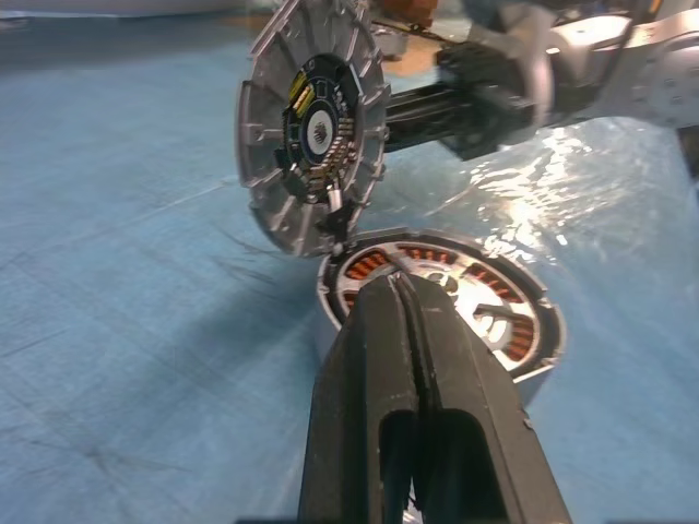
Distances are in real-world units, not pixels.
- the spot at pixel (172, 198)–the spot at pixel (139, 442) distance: 6 in
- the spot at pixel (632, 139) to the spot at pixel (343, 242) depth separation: 13 in
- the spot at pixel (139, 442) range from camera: 5 in
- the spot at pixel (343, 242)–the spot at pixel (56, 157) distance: 9 in
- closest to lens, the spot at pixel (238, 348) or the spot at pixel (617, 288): the spot at pixel (238, 348)
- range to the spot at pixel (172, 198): 10 in
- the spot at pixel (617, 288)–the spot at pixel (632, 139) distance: 15 in
